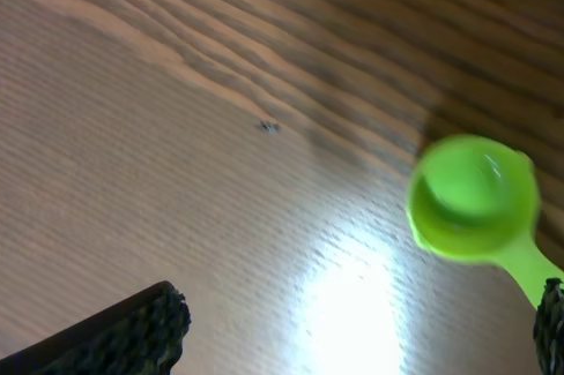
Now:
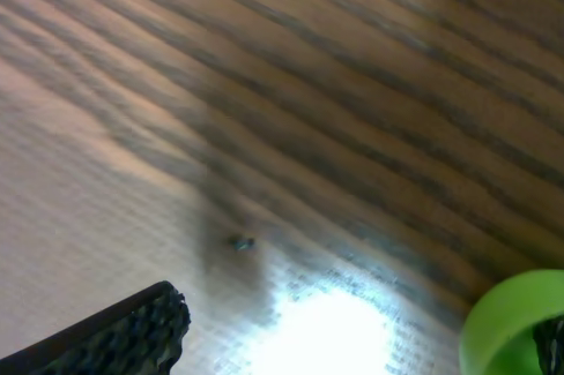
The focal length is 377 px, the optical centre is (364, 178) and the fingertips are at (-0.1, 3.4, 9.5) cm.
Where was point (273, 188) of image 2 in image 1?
[289, 89]
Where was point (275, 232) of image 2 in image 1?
[292, 119]
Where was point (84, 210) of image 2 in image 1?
[170, 113]
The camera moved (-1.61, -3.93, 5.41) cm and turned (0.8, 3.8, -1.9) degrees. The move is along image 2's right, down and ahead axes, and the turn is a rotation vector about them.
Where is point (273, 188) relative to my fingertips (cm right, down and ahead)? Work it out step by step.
Match in image 1: (289, 89)
Lens distortion: small
Without the rotation = (289, 89) rotated by (-0.8, -3.8, 1.9) degrees = (266, 90)
Disparity in y = 90 - 188 = -98 px
Pixels from centre = 90 - 178 = -88 px
Depth = (focal length × move down - pixels from centre × move ahead) / disparity = (377 × (-3.93) - (-88) × 5.41) / (-98) = (-1481.61 - (-476.08)) / (-98) = -1005.53 / (-98) = 10.3 cm
Right of the camera = (x - centre x) × depth / focal length = (273 - 364) × 10.3 / 377 = -2.5 cm
Down from the camera = (y - centre y) × depth / focal length = (188 - 178) × 10.3 / 377 = 0.3 cm
Offset = (right, down, depth) - fingertips = (-2.5, 0.3, 10.3) - (-0.1, 3.4, 9.5) = (-2.4, -3.1, 0.8) cm
Between the fingers? no
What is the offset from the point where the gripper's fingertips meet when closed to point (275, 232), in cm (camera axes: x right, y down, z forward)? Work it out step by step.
Match in image 1: (292, 119)
Lens distortion: small
Without the rotation = (292, 119) rotated by (-0.8, -3.8, 1.9) degrees = (268, 121)
Disparity in y = 121 - 232 = -111 px
Pixels from centre = 121 - 178 = -57 px
Depth = (focal length × move down - pixels from centre × move ahead) / disparity = (377 × (-3.93) - (-57) × 5.41) / (-111) = (-1481.61 - (-308.37)) / (-111) = -1173.24 / (-111) = 10.6 cm
Right of the camera = (x - centre x) × depth / focal length = (275 - 364) × 10.6 / 377 = -2.5 cm
Down from the camera = (y - centre y) × depth / focal length = (232 - 178) × 10.6 / 377 = 1.5 cm
Offset = (right, down, depth) - fingertips = (-2.5, 1.5, 10.6) - (-0.1, 3.4, 9.5) = (-2.4, -1.9, 1.1) cm
Between the fingers? no
